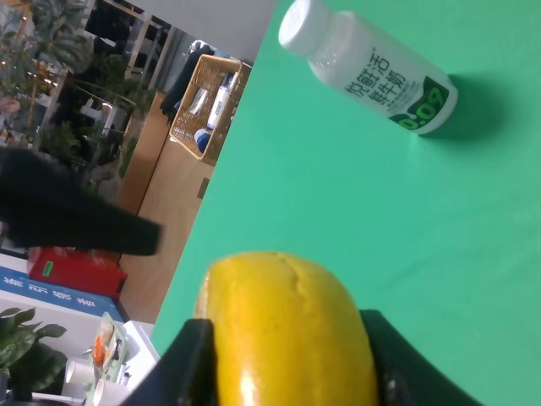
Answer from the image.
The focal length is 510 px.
Query: How far back from the spot at pixel (516,24) is the spot at pixel (113,54) along the optical axis, in centimetres? Answer in a sentence.
Result: Compared with the spot at pixel (516,24), the spot at pixel (113,54) is farther from the lens by 339.2 centimetres.
Query: How far back from the spot at pixel (538,289) is the spot at pixel (187,279) along the optical axis, in centimetres? Answer in a sentence.
Result: Compared with the spot at pixel (538,289), the spot at pixel (187,279) is farther from the lens by 41.6 centimetres.
Query: How far back from the spot at pixel (308,133) is the spot at pixel (58,123) along the optical axis, in centimetres? Answer in a sentence.
Result: Compared with the spot at pixel (308,133), the spot at pixel (58,123) is farther from the lens by 308.3 centimetres.
Query: I need to know if the spot at pixel (464,85) is closer than 100 centimetres to the camera. Answer yes or no.
Result: yes
Query: Checking: how far is the spot at pixel (464,85) from the spot at pixel (538,289), in centimetres? Answer in a sentence.
Result: As the crow flies, the spot at pixel (464,85) to the spot at pixel (538,289) is 18.3 centimetres.
Query: Straight-line distance, the spot at pixel (58,123) to the spot at pixel (308,133), in centimetres? Answer in a sentence.
Result: The real-world distance between the spot at pixel (58,123) and the spot at pixel (308,133) is approximately 348.8 centimetres.
Query: In three-dimensional space, how far apart are the spot at pixel (187,279) and the spot at pixel (516,24), in centimetres? Answer in a sentence.
Result: Taking depth into account, the spot at pixel (187,279) and the spot at pixel (516,24) are 50.9 centimetres apart.
